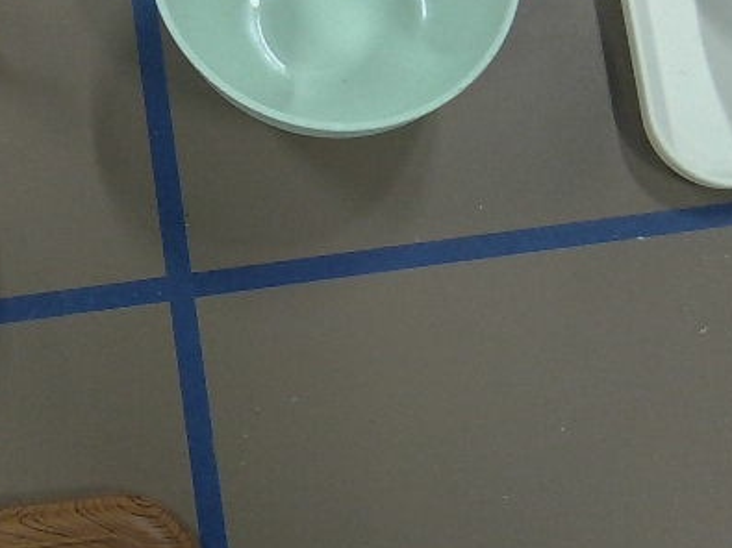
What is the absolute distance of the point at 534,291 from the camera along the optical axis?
0.358m

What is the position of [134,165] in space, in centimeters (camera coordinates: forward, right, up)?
(34.2, -9.3, 4.4)

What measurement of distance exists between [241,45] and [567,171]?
0.144 meters

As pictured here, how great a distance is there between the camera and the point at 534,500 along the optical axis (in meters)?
0.345

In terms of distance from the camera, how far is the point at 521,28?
37.2cm

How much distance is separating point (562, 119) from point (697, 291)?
0.091 meters

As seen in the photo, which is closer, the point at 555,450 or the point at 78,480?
the point at 78,480

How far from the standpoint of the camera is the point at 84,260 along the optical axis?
33.4 cm

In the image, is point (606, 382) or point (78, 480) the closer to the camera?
point (78, 480)

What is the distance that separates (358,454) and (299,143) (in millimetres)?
128

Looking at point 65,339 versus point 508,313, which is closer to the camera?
point 65,339

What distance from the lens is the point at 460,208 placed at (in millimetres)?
358

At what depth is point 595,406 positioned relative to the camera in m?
0.354

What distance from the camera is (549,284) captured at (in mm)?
359

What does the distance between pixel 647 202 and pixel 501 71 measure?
0.271 feet

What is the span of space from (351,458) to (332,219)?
0.096 metres

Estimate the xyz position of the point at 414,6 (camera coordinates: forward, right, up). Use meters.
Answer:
(0.345, 0.019, 0.107)

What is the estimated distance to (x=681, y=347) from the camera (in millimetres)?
363

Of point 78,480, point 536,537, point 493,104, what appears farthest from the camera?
point 493,104

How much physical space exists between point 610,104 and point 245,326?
0.181m

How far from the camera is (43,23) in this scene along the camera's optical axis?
0.346 metres

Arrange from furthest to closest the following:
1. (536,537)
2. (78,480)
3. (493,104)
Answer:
(493,104) > (536,537) > (78,480)

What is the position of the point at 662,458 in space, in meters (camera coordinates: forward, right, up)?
(0.354, 0.119, -0.074)
